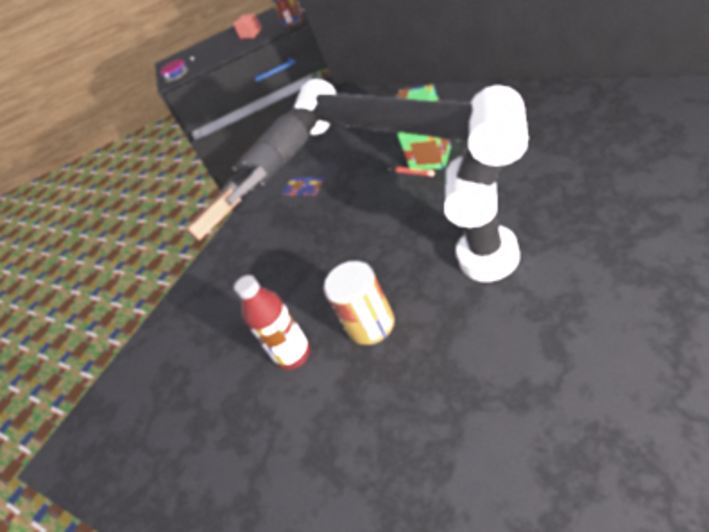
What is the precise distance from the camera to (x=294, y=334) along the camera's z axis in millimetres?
881

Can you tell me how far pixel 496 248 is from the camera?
87.6 centimetres

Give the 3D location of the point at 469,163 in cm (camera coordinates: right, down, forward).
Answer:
(15.3, -13.6, 76.5)

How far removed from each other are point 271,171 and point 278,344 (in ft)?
0.94

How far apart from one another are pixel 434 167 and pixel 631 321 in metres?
0.48

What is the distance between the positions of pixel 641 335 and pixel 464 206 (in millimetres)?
275

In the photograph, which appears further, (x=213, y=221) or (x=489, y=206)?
(x=213, y=221)

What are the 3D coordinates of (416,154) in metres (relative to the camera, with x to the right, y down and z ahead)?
(0.118, -0.214, 1.106)

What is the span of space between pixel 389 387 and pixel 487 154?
1.133 ft

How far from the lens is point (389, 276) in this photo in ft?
3.19

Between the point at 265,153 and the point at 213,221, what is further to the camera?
the point at 265,153

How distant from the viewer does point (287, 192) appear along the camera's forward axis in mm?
1230

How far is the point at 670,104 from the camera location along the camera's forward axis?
102.1cm

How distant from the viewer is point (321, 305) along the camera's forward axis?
3.213ft

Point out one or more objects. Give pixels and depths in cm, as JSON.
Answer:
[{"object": "bottle", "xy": [273, 325], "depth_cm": 84.1}, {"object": "can", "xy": [358, 303], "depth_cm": 82.4}]

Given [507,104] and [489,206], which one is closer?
[507,104]

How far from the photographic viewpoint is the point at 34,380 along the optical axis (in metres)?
2.36

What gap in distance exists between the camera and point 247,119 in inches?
74.21
